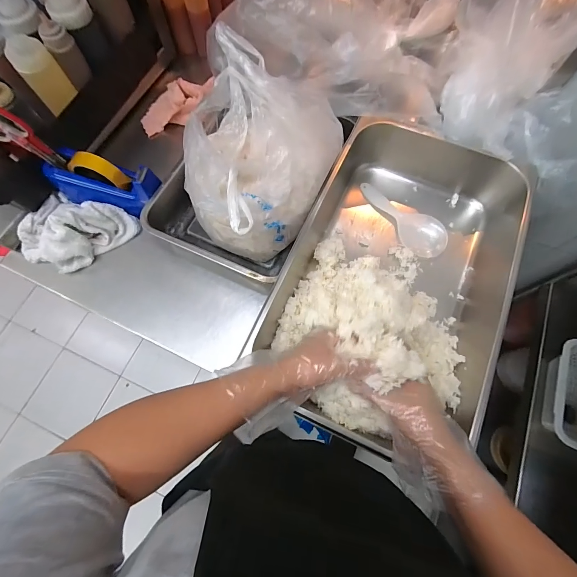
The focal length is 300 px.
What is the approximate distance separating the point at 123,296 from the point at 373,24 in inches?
26.04

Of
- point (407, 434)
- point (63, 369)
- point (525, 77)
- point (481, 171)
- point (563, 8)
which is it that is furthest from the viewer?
point (63, 369)

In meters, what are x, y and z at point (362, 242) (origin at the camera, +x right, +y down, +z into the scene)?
(0.145, -0.089, 0.583)

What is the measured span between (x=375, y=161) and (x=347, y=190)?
0.291 feet

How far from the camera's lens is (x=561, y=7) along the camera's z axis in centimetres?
41.6

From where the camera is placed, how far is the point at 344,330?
38.0 cm

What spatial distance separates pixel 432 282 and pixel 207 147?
44.8 cm

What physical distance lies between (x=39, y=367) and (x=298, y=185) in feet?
5.532

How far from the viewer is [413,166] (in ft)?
2.076

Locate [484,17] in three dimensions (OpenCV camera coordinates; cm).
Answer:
(31.5, -43.7, 48.1)

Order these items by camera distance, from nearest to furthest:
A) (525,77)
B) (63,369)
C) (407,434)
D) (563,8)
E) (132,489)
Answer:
1. (132,489)
2. (407,434)
3. (563,8)
4. (525,77)
5. (63,369)

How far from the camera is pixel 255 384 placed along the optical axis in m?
0.318

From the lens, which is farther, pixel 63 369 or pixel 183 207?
pixel 63 369

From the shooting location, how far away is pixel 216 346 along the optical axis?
0.531 meters

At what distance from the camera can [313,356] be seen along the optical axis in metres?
0.349

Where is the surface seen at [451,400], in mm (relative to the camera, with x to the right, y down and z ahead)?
(232, 160, 426)

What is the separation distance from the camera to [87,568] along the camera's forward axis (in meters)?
0.171

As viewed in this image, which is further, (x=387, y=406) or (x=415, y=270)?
(x=415, y=270)

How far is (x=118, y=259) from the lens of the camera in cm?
58.4

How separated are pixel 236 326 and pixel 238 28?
51.9cm

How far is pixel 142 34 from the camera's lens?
64.0cm

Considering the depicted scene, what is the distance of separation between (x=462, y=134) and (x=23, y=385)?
6.517 ft

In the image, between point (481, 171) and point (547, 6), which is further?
point (481, 171)
